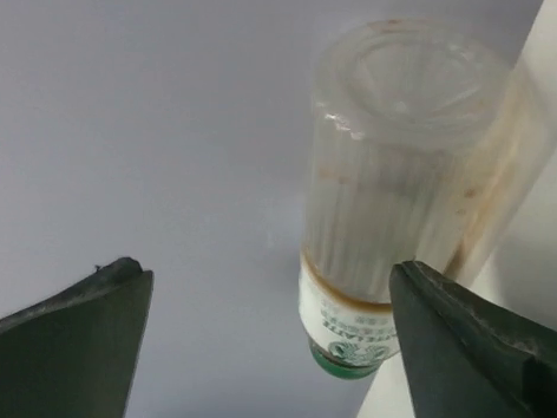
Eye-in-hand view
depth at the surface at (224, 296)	28cm.
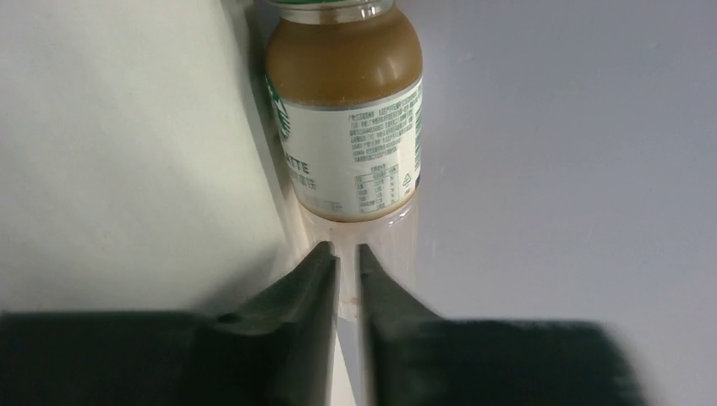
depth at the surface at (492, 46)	13cm.
